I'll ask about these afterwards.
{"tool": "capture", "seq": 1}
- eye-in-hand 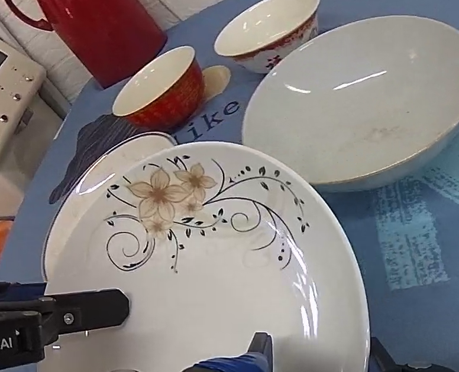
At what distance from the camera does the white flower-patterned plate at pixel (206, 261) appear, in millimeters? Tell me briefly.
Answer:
I'd say 180 mm.
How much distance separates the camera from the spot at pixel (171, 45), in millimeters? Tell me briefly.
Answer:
About 671 mm from the camera.
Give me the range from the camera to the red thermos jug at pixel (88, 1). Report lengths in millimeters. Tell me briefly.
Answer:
609 mm or so.
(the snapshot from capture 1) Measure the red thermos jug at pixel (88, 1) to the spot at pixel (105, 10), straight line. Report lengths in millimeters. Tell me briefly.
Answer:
Roughly 32 mm in a straight line.
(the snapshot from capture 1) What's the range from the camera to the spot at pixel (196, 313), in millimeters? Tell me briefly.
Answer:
About 171 mm.
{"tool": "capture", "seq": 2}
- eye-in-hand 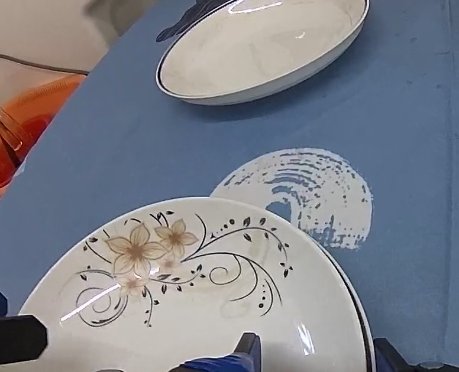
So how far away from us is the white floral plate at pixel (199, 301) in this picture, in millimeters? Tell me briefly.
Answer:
Estimated at 176 mm.
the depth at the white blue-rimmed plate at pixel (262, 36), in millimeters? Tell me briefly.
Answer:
The depth is 368 mm.
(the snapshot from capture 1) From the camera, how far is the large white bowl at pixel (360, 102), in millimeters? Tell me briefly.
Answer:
The depth is 306 mm.
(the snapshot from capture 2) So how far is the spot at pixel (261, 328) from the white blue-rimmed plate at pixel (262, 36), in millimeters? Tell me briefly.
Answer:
roughly 280 mm
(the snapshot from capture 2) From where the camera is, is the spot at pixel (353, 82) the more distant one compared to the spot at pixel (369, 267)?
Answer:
Yes
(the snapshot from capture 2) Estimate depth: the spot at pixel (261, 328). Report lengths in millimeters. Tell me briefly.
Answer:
I'd say 155 mm.
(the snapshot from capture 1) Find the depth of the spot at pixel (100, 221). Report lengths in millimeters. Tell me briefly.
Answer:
199 mm or so.
